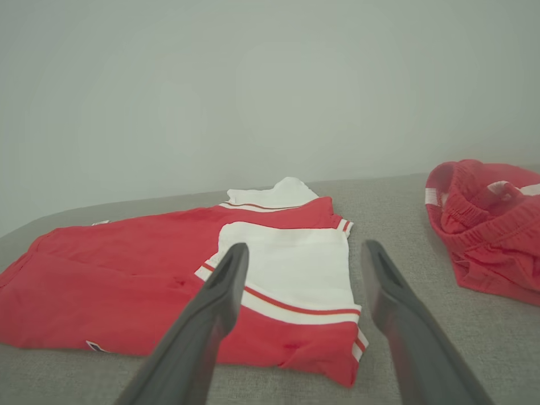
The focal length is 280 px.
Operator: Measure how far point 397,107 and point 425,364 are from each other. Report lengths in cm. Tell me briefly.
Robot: The distance separating point 397,107 and point 425,364 is roughly 56.0 centimetres.
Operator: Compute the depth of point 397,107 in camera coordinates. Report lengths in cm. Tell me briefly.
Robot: From the lens, point 397,107 is about 52.8 centimetres away.
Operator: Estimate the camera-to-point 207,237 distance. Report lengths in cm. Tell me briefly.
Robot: The distance between the lens and point 207,237 is 34.1 centimetres.
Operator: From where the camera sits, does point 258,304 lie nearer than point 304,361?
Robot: No
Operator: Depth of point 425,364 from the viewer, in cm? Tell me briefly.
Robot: In this image, the depth of point 425,364 is roughly 5.6 centimetres.
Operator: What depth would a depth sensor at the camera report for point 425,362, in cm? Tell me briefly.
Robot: The estimated depth of point 425,362 from the camera is 5.7 centimetres.
